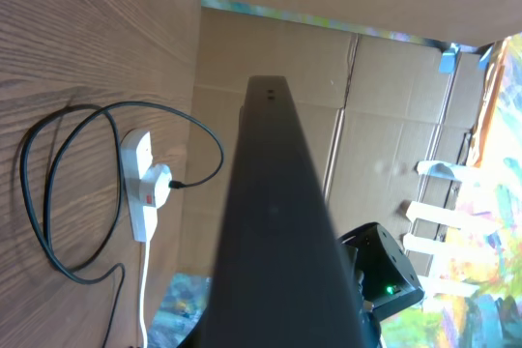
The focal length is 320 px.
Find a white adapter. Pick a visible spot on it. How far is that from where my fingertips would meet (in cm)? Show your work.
Where the fingertips would meet: at (260, 285), depth ≈ 9.5 cm
White adapter: at (148, 179), depth ≈ 46.8 cm
Ahead = object depth − fingertip depth = 46.8 − 9.5 = 37.3 cm
Right of the fingertips ≈ -17.1 cm
Down from the fingertips ≈ -2.7 cm
Distance = √(ahead² + right² + down²) = √(37.3² + (-17.1)² + (-2.7)²) = 41.1 cm
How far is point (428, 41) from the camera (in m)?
0.902
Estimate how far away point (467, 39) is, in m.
0.826
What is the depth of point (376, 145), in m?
0.971
